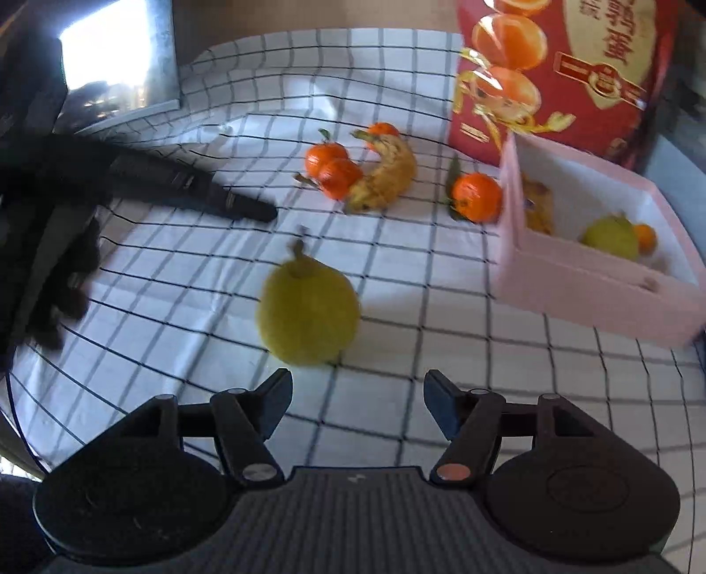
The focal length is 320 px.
How long would a straight line from the surface at (297, 62) to the surface at (250, 127) be in inches?
5.3 in.

Kindly provide the distance between the surface at (458, 316) and the surface at (149, 327). Answer in inches.
9.3 in.

From where this photo was taken, how far away is the surface at (149, 327) in inches?
8.8 in.

